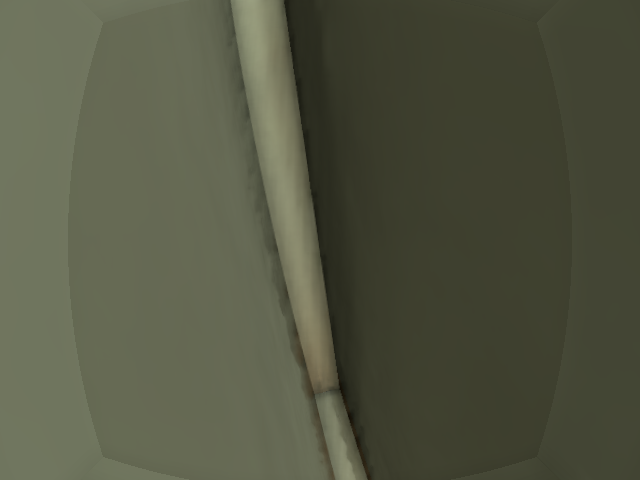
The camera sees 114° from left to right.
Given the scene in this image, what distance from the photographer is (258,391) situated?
99mm

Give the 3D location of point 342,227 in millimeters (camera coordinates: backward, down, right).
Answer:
(-433, -17, 30)

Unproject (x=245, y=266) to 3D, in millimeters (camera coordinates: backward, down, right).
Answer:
(-144, 12, -34)

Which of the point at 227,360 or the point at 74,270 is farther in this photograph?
the point at 227,360

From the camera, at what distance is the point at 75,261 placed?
0.024 m

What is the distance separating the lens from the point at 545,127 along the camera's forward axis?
0.075 metres

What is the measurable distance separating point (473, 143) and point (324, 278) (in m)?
0.724

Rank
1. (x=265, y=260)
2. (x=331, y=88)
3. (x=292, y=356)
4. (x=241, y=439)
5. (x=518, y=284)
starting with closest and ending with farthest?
(x=241, y=439)
(x=518, y=284)
(x=265, y=260)
(x=331, y=88)
(x=292, y=356)

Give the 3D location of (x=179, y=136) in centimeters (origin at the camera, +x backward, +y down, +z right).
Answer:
(-6.9, -2.5, -3.4)

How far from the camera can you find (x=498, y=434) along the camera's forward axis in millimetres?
122

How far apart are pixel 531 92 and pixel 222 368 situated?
114 millimetres

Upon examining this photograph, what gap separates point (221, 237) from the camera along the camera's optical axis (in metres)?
0.101

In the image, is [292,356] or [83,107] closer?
[83,107]

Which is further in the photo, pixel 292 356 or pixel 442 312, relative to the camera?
pixel 292 356

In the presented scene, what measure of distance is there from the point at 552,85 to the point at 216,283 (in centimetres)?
10.9

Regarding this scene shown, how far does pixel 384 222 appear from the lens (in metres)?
0.251

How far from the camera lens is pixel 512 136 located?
0.297 ft

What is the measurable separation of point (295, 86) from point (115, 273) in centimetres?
63.6

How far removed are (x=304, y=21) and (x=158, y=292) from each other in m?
0.443

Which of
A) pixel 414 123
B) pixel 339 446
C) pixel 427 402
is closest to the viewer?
pixel 414 123

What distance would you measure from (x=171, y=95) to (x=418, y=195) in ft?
0.480

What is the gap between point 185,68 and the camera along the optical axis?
3.22 inches

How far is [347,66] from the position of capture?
24.6 centimetres
